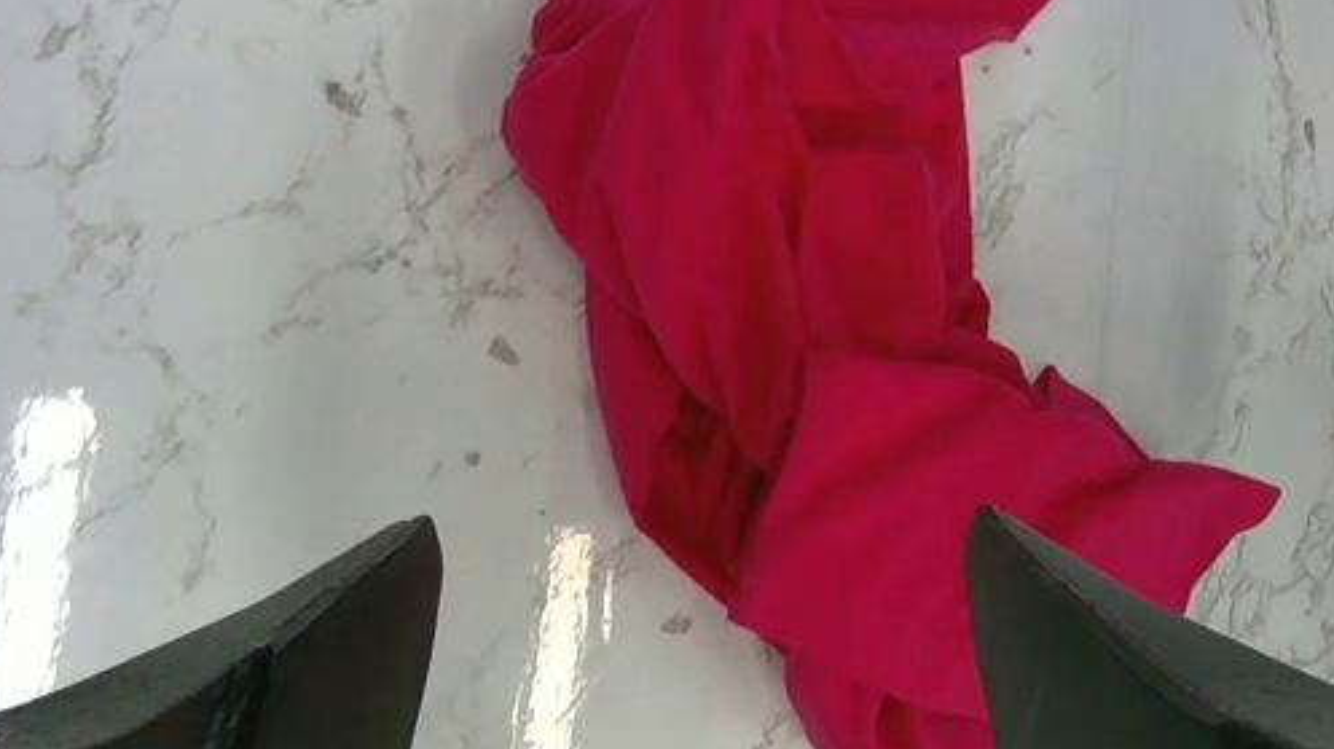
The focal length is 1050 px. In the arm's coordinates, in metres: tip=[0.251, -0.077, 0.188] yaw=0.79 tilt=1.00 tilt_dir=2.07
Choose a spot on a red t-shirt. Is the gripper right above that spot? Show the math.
Red t-shirt: pixel (777, 302)
Where the gripper would land: (456, 508)
Gap right in the picture ≈ 0.077 m
Gap up in the picture ≈ 0.058 m
Picture right, in the arm's axes = (cos(yaw), sin(yaw)) = (cos(0.79), sin(0.79)) = (0.704, 0.710)
Picture up, in the arm's axes = (-sin(yaw), cos(yaw)) = (-0.710, 0.704)
Move = gap right × picture right + gap up × picture up = 0.077 × (0.704, 0.710) + 0.058 × (-0.710, 0.704) = (0.013, 0.096) m
Goal = tip + move = (0.251, -0.077) + (0.013, 0.096) = (0.264, 0.019) m
Length of the move = √(0.013² + 0.096²) = 0.097 m
Lined up (within 0.02 m)? 0.097 ≥ 0.02, so no
